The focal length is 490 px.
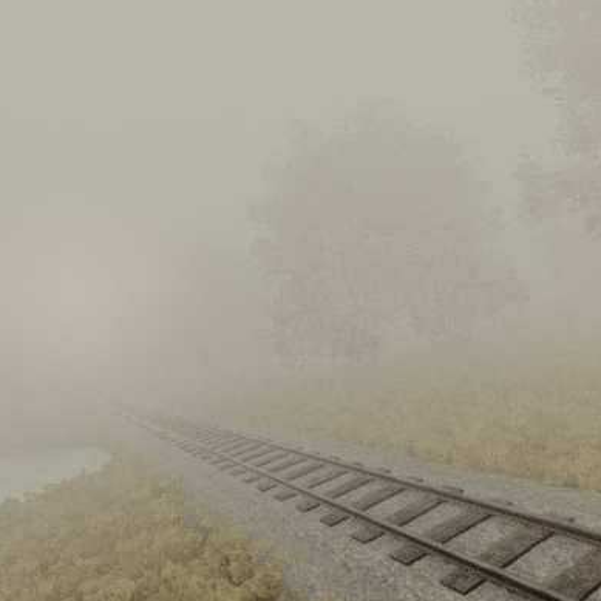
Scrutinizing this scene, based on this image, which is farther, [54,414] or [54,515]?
[54,414]

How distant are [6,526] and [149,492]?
5280 mm

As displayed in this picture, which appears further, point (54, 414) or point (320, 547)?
point (54, 414)

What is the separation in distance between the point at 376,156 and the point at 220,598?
29.8 meters

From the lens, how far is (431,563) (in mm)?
7610

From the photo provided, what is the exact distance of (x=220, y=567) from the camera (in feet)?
33.3

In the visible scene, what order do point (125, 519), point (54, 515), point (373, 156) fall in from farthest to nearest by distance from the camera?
point (373, 156)
point (54, 515)
point (125, 519)

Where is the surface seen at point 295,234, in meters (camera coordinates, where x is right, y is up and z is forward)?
(-0.28, 4.24, 32.06)

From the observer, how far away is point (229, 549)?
33.4ft

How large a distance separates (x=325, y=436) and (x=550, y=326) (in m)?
20.6

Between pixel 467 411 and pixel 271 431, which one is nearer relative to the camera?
pixel 467 411

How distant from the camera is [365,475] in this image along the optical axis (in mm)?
12132

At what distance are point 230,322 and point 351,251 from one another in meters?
31.9

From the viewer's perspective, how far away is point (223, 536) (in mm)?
10259

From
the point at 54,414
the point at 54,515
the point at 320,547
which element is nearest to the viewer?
the point at 320,547

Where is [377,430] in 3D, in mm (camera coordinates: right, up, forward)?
(2679, -4505, 16896)
